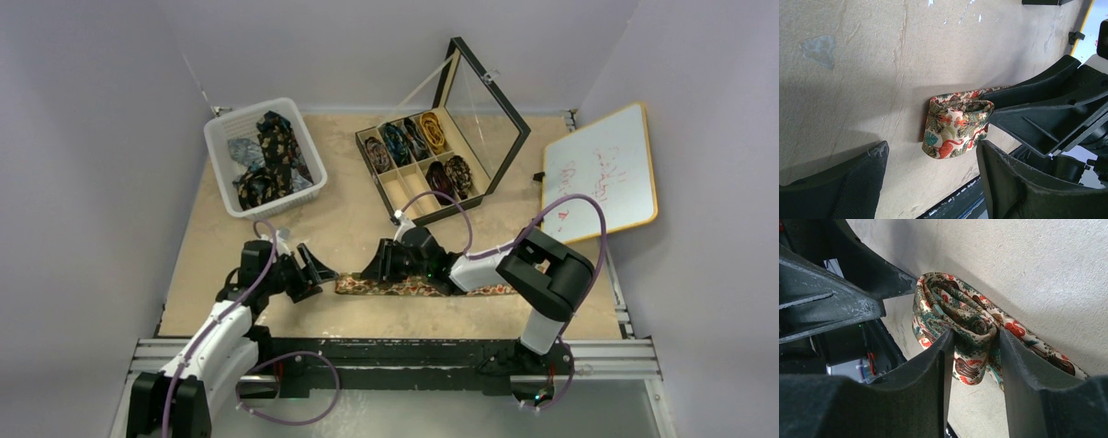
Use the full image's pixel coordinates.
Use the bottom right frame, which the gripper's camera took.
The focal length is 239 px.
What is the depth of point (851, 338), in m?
0.35
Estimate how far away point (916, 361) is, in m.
0.09
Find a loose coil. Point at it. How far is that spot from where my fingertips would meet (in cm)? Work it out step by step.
Where the fingertips would meet: at (977, 334), depth ~ 15.0 cm
Loose coil: at (959, 303), depth ~ 17.4 cm
Forward = object depth - fingertip depth = 17.4 - 15.0 = 2.4 cm
Right of the fingertips ~ -1.3 cm
Down from the fingertips ~ -2.0 cm
Straight-line distance = sqrt(forward**2 + right**2 + down**2) = sqrt(2.4**2 + (-1.3)**2 + (-2.0)**2) = 3.4 cm
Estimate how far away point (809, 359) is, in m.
0.30
